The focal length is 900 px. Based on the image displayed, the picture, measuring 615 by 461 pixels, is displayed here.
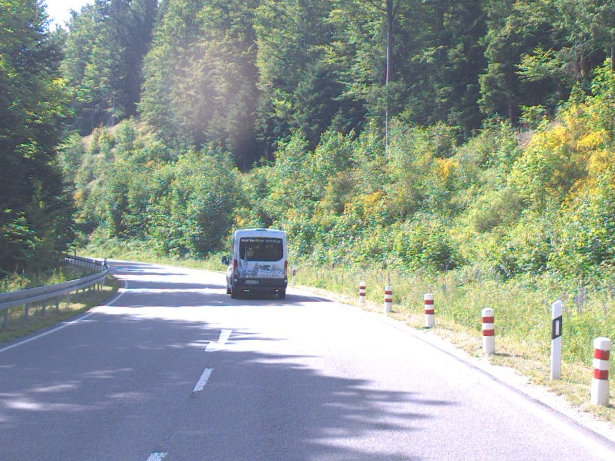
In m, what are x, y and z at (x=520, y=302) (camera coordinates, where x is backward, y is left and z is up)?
(-20.34, -4.85, -1.57)

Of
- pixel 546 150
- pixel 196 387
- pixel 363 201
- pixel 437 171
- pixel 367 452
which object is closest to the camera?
pixel 367 452

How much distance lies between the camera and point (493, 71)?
67.5 m

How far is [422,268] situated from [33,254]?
66.9 feet

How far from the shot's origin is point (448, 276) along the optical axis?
96.7ft

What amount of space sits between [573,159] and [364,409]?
33.9 metres

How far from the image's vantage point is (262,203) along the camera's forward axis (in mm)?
80191

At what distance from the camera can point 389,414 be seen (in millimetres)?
9064

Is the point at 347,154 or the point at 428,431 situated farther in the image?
the point at 347,154

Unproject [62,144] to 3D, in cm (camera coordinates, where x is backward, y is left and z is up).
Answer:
(-5364, 1422, 476)

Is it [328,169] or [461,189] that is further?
[328,169]

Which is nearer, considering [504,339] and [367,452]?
[367,452]

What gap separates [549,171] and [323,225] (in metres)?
23.6

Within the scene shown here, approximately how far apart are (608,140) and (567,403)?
114 feet

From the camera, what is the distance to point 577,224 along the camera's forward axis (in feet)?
71.5

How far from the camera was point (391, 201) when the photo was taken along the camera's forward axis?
190ft

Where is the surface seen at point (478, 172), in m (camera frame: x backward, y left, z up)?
(-58.11, -11.04, 3.63)

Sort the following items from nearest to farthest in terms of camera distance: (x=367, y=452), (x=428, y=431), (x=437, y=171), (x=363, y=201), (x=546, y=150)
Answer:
(x=367, y=452) < (x=428, y=431) < (x=546, y=150) < (x=437, y=171) < (x=363, y=201)

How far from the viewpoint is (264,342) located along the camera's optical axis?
662 inches

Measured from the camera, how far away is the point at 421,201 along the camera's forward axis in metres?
54.3

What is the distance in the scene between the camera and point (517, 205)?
4266 centimetres

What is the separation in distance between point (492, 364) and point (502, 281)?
10776 mm

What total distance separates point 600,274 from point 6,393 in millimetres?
14001
